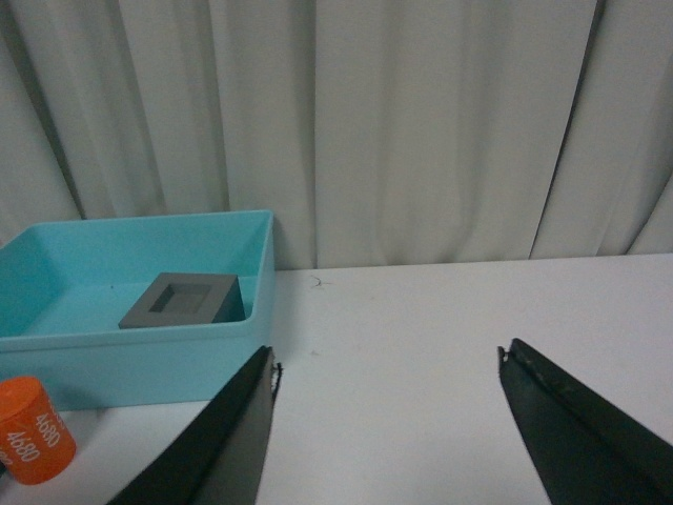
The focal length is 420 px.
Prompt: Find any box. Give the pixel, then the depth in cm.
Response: (158, 357), 37.2 cm

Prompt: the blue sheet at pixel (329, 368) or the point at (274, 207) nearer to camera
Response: I can't find the blue sheet in this picture.

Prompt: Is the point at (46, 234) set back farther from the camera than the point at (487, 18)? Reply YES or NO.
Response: YES.

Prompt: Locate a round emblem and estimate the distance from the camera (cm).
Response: I can't spot any round emblem.

